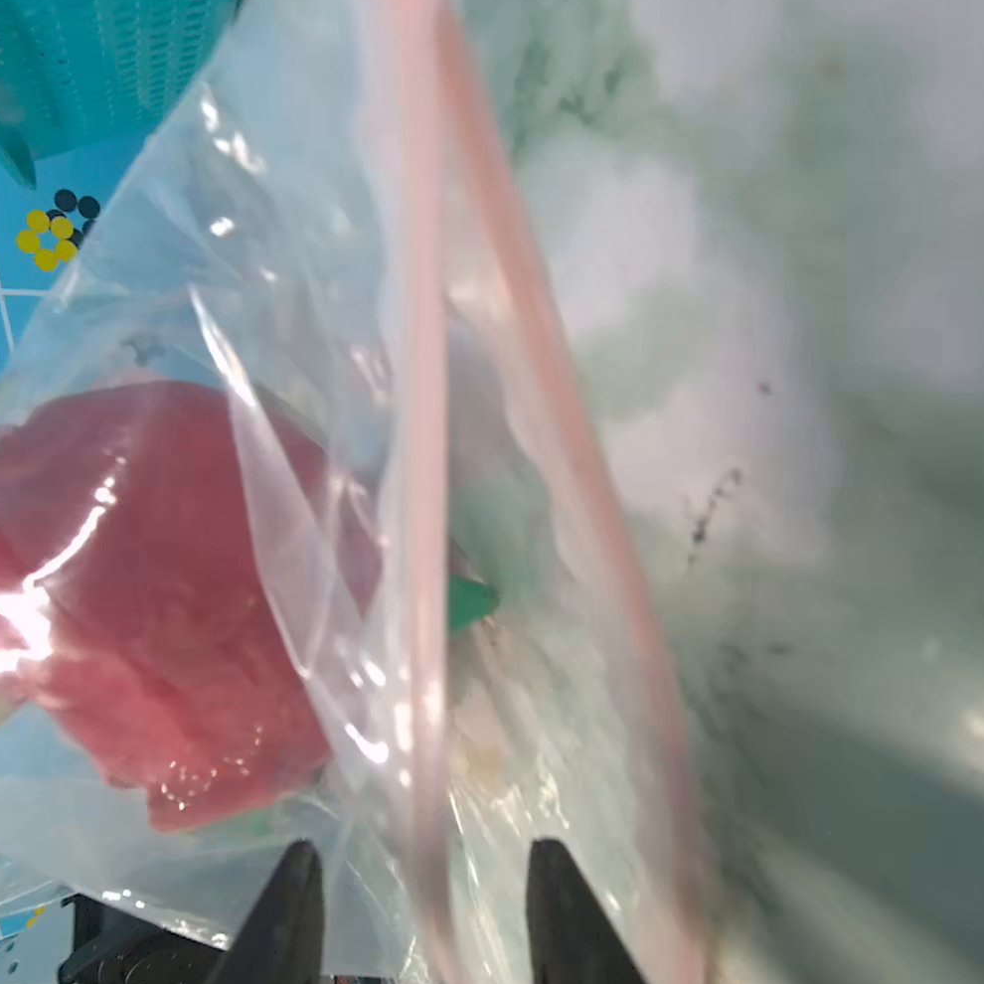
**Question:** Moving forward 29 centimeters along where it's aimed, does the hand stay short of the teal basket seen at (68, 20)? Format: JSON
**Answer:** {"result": false}

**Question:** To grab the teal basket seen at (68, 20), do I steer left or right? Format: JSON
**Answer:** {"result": "left"}

